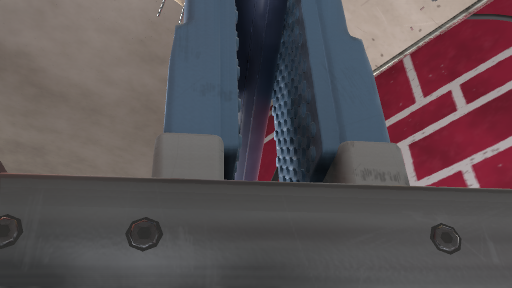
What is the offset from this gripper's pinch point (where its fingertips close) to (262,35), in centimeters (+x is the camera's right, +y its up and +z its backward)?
(0.2, -0.4, 0.7)

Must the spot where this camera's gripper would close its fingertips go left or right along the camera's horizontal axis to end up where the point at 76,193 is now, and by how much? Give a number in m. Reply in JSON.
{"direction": "left", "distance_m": 0.024}

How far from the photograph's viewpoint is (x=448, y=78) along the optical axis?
0.81 metres

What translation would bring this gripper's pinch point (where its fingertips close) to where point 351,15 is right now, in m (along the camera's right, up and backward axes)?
(0.049, 0.033, -0.110)

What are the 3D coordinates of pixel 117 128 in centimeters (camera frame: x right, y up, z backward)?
(-37.7, 4.2, -128.3)

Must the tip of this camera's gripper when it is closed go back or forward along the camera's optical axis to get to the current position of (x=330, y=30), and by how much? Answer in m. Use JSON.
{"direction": "back", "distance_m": 0.026}

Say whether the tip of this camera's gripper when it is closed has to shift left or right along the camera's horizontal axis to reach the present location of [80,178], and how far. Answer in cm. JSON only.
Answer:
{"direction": "left", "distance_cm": 2.4}

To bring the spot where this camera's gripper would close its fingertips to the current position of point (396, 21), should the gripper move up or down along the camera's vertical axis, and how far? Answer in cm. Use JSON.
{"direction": "up", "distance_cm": 3.1}

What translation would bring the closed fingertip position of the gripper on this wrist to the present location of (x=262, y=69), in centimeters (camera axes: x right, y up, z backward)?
(0.2, -1.1, 0.1)

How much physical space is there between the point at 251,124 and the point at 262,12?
34 mm

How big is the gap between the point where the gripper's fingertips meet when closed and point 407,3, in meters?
0.13

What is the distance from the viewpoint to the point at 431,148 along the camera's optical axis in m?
0.77

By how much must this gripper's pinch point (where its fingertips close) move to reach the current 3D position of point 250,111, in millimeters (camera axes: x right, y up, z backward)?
(-1, -22, -6)

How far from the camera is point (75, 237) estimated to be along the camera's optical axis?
61mm

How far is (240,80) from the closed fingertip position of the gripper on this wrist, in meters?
0.01

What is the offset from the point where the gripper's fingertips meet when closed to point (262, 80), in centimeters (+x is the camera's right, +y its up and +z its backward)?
(0.2, -1.4, -0.1)

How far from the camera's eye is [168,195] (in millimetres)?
67

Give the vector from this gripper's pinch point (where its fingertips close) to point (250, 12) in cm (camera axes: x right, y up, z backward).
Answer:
(-0.1, 0.1, 1.1)
